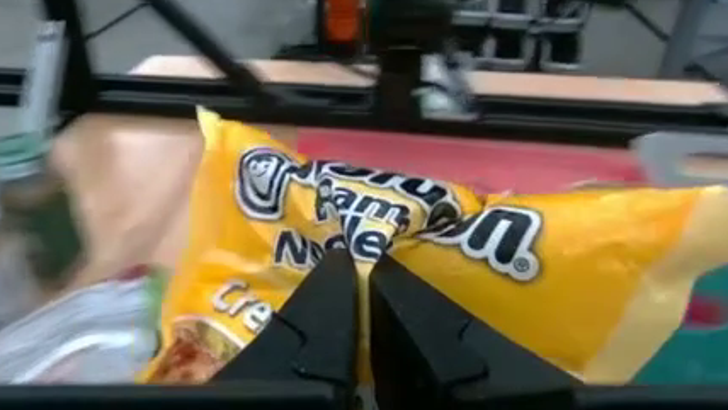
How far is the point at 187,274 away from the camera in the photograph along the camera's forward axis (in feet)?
0.42

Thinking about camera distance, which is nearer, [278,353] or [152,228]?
[278,353]

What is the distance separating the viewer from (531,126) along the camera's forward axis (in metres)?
0.57

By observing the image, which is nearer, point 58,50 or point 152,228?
point 152,228

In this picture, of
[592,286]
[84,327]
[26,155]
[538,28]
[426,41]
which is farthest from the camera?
[538,28]

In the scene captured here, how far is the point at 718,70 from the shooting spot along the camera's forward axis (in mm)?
2440

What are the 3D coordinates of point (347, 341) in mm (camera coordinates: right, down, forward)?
(-2, 17, 70)

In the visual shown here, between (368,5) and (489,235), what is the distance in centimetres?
45.7

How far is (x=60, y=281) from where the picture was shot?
14.75 inches

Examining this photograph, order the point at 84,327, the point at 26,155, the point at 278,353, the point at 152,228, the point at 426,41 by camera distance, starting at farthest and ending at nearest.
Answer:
the point at 426,41, the point at 152,228, the point at 26,155, the point at 84,327, the point at 278,353

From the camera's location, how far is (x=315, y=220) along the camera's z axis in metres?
0.12

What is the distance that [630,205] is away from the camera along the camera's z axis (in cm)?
10.9

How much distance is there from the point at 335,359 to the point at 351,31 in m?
2.53

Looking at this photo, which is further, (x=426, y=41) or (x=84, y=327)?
(x=426, y=41)

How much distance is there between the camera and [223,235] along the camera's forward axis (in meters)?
0.13

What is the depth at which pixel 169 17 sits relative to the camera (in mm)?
549

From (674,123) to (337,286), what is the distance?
24.25 inches

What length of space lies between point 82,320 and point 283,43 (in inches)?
103.38

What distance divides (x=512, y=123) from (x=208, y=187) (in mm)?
489

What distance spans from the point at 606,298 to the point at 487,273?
0.02m

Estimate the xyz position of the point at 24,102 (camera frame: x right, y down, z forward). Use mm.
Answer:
(-354, -106, 530)

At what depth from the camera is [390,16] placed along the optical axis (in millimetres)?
509

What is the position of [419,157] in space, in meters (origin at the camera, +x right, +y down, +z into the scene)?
(0.047, -0.042, 0.488)
